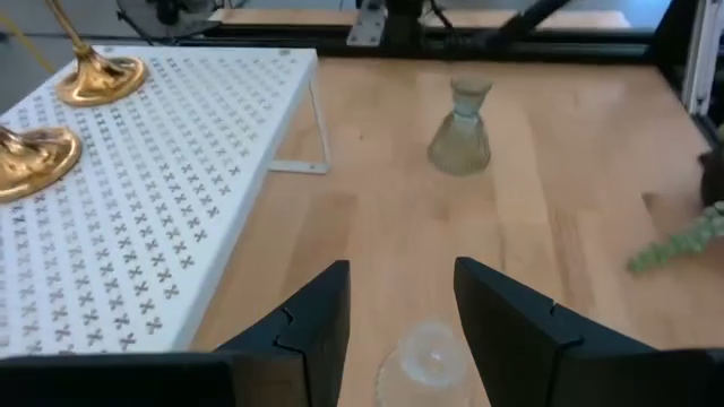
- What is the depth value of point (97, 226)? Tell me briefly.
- 20.0 cm, roughly.
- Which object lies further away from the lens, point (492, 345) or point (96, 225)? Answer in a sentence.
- Point (96, 225) is the more distant one.
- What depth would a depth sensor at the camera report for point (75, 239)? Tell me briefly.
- Depth: 19.5 cm.
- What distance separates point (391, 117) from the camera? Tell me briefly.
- Approximately 46.8 cm.
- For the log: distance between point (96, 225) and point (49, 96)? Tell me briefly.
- Just about 16.6 cm.
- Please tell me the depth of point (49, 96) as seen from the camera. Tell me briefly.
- 28.7 cm from the camera.
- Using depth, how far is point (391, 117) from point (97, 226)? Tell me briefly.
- Best guess: 34.8 cm.
